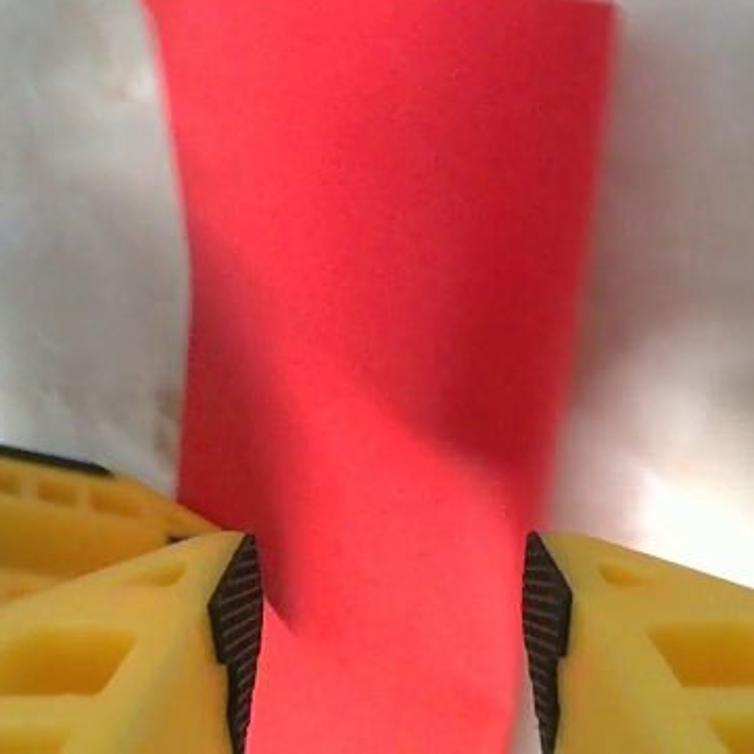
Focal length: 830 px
Given the gripper's current pointing direction, how far ahead of the fingertips is the red paper sheet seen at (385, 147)?
a: 6.2cm
b: 11.6cm
Answer:
a
In camera terms, does the TCP go up or down to point at the red paper sheet?
a: up
b: down
Answer:
a
How far must I translate sideways so my jaws align with the red paper sheet? Report lengths in cm.
Answer:
Left 0.1cm
